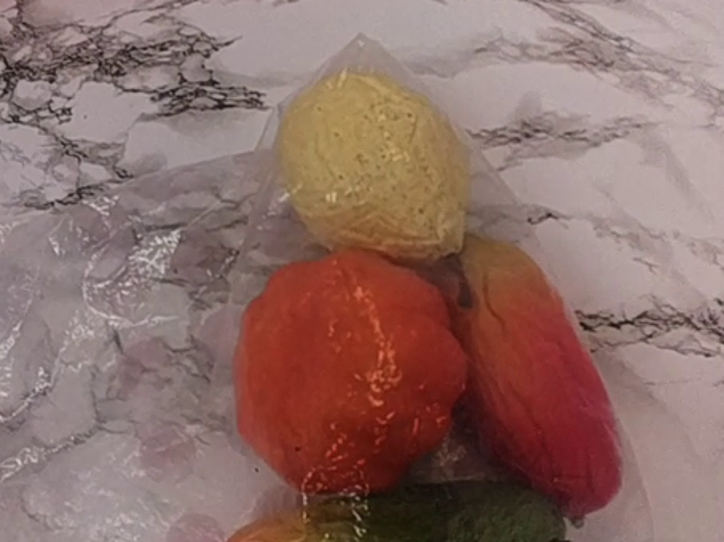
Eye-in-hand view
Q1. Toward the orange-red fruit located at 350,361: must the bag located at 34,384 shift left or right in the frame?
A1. right

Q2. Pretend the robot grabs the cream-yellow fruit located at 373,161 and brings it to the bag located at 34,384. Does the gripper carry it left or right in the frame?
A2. left

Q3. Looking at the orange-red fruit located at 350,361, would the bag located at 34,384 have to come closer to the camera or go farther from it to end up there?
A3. closer

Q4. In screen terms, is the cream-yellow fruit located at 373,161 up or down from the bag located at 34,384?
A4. up

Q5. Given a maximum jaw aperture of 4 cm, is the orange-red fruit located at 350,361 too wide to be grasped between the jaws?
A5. yes

